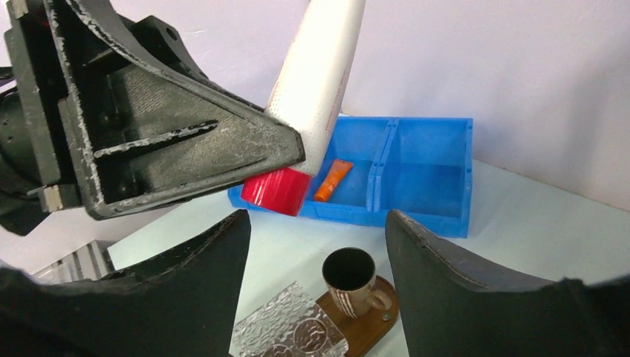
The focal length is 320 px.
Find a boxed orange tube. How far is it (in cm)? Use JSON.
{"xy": [342, 166], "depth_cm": 73.1}
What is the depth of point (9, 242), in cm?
61.6
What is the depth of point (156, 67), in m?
0.120
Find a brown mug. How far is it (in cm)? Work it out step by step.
Pixel: (348, 269)
Edges: (339, 250), (367, 311)
Apparent span = √((367 − 339)² + (311 − 250)²) = 67 px
Physical span ≈ 8.7 cm
Distance from the camera = focal length × physical span ÷ apparent span = 320 × 8.7 ÷ 67 = 41.6 cm
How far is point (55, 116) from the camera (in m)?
0.124
